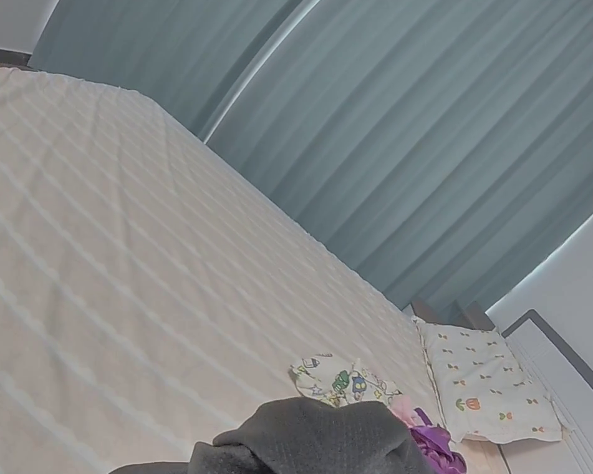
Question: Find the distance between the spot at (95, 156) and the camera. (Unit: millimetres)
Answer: Looks like 726 millimetres.

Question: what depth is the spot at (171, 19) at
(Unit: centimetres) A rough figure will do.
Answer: Its depth is about 162 centimetres.

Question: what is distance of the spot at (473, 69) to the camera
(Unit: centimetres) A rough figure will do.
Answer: Estimated at 139 centimetres.

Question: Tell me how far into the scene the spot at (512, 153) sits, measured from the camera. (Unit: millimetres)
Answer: About 1431 millimetres.

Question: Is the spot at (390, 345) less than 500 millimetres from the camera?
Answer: No

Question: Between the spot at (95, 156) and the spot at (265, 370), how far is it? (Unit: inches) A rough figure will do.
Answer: Estimated: 25 inches.

